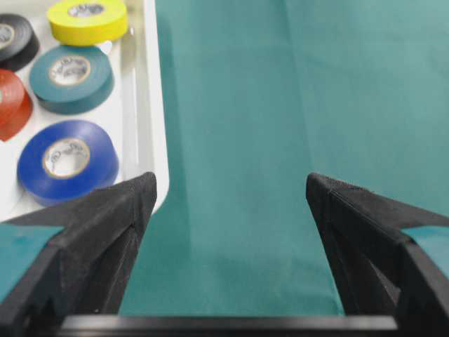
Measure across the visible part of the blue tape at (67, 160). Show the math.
Physical span ~ 7.5 cm
Opposite edges: (18, 178), (111, 143)
Span in pixels = sqrt((111 - 18)**2 + (178 - 143)**2) = 99 px
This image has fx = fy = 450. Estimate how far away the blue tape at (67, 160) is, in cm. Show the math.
Distance = focal length * physical span / span in pixels = 450 * 7.5 / 99 = 34.1 cm
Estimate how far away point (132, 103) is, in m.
0.404
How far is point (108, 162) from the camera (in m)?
0.351
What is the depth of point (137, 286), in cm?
31.6
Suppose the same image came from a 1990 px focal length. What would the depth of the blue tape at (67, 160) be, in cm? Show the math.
Distance = focal length * physical span / span in pixels = 1990 * 7.5 / 99 = 150.8 cm
